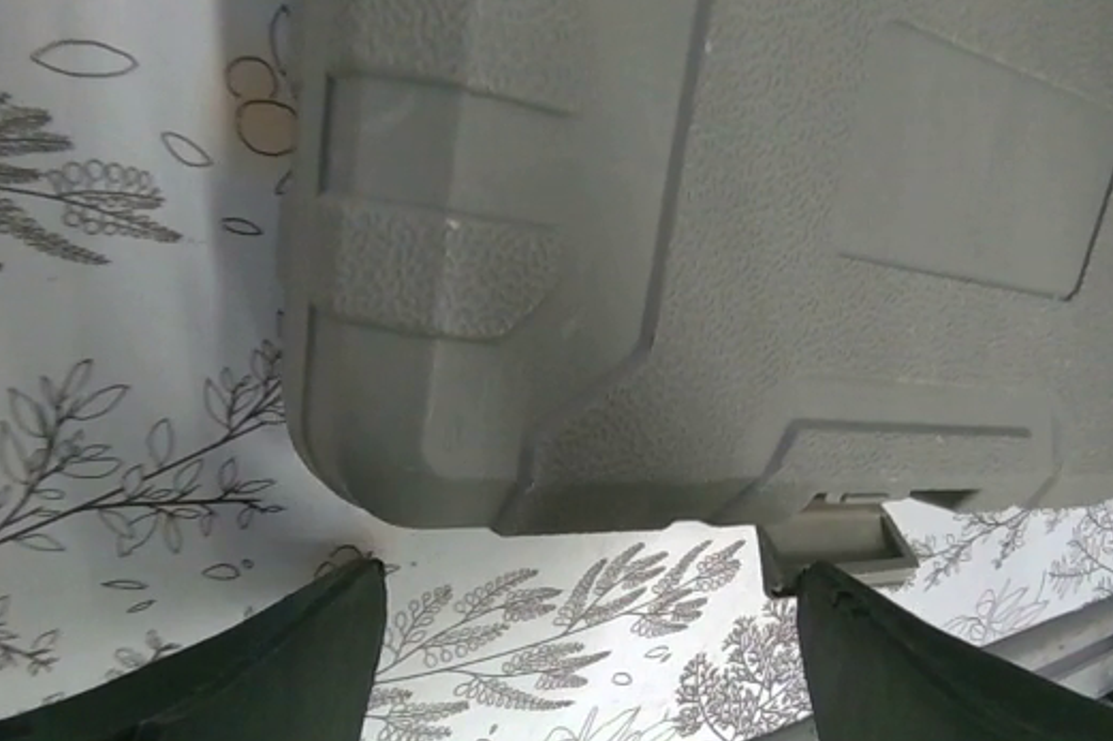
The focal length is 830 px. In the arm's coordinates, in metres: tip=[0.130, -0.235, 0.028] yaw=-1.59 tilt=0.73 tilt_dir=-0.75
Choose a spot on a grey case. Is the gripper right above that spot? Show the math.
Grey case: at (667, 235)
Spot straight below the gripper: (533, 538)
Gap right in the picture ≈ -0.003 m
Gap up in the picture ≈ 0.062 m
Picture right, in the arm's axes = (cos(yaw), sin(yaw)) = (cos(-1.59), sin(-1.59)) = (-0.019, -1.000)
Picture up, in the arm's axes = (-sin(yaw), cos(yaw)) = (1.000, -0.019)
Move = gap right * picture right + gap up * picture up = -0.003 * (-0.019, -1.000) + 0.062 * (1.000, -0.019) = (0.062, 0.002) m
New position = tip + move = (0.130, -0.235) + (0.062, 0.002) = (0.192, -0.233) m
Length of the move = sqrt(0.062^2 + 0.002^2) = 0.062 m
Lined up (within 0.02 m)? 0.062 >= 0.02, so no
